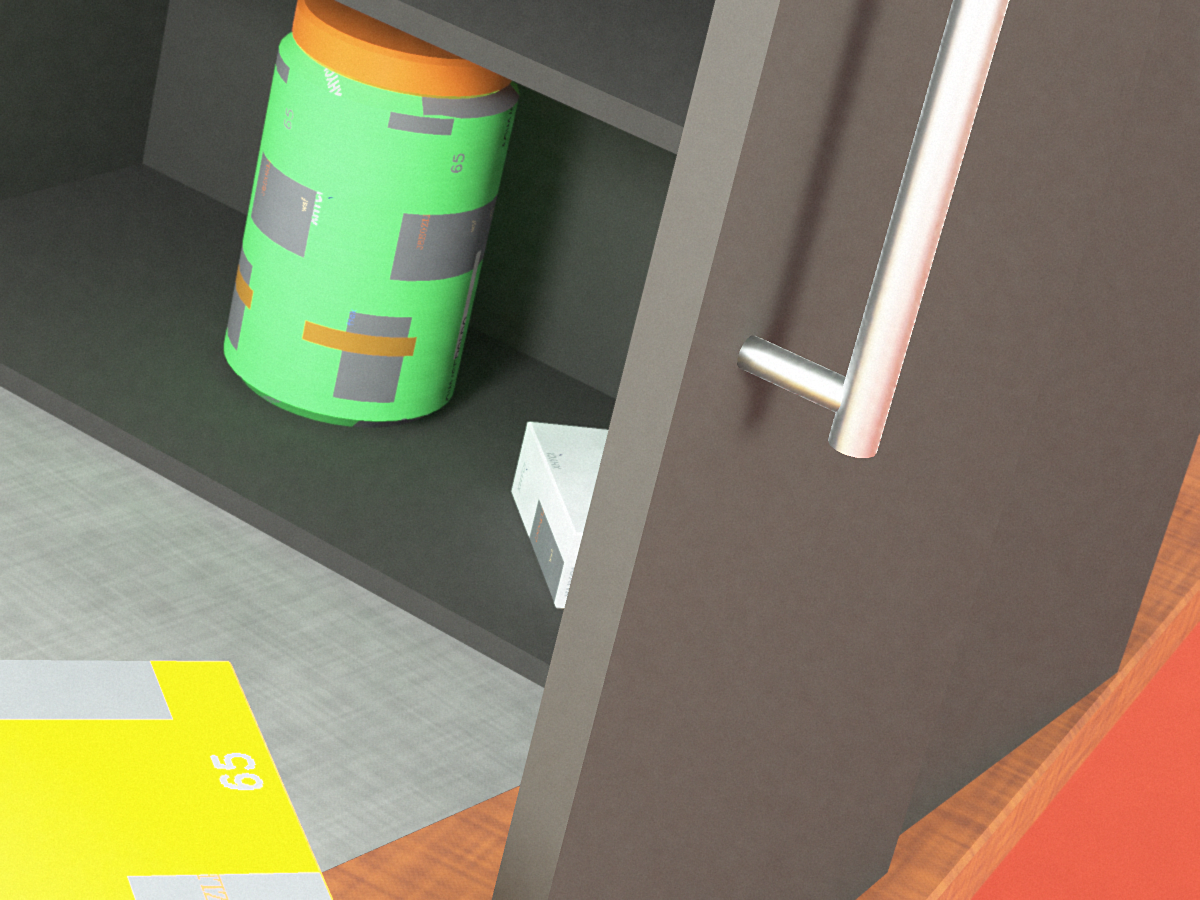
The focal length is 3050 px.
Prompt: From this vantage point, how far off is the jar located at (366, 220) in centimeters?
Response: The depth is 107.4cm.

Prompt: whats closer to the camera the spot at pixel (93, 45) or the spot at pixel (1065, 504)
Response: I'd say the spot at pixel (1065, 504).

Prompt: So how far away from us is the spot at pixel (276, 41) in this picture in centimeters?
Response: 123.8cm or so.

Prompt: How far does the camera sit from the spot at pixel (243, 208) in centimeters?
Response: Somewhere near 127.1cm.

